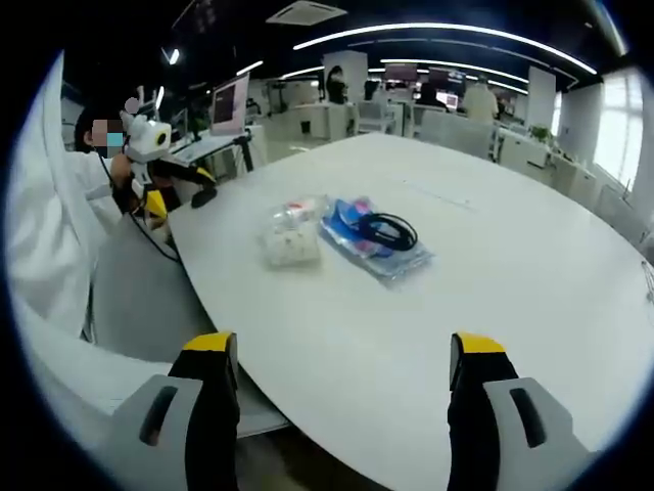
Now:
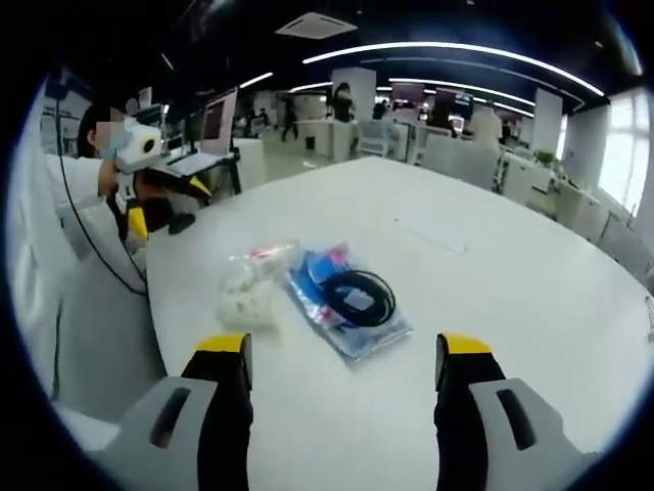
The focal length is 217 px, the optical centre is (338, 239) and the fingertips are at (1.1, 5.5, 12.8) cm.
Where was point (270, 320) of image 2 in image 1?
[314, 254]
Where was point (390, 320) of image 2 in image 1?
[415, 248]
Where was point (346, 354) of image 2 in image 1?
[383, 274]
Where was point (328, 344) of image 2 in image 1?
[364, 270]
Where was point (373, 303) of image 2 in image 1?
[400, 234]
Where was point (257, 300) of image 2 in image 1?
[303, 236]
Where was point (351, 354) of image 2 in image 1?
[387, 273]
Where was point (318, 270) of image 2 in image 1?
[348, 215]
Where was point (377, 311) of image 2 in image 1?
[404, 241]
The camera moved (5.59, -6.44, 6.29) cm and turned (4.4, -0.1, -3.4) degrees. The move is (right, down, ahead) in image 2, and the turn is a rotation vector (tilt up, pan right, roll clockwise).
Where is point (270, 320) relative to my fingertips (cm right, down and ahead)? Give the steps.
Match in image 1: (314, 254)
Lens distortion: too large to triangulate
Estimated depth ≈ 27.0 cm
Right of the camera ≈ -9.2 cm
Down from the camera ≈ 11.0 cm
Offset = (right, down, depth) − fingertips = (-9.2, 11.0, 27.0) − (1.1, 5.5, 12.8) = (-10.3, 5.5, 14.2) cm
Is that point where the fingertips would close? no
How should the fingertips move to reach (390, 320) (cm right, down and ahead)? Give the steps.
Match in image 1: (415, 248)
Lens distortion: too large to triangulate
Estimated depth ≈ 29.7 cm
Right of the camera ≈ 7.7 cm
Down from the camera ≈ 11.8 cm
Offset = (right, down, depth) − fingertips = (7.7, 11.8, 29.7) − (1.1, 5.5, 12.8) = (6.6, 6.3, 16.9) cm
Is that point where the fingertips would close? no
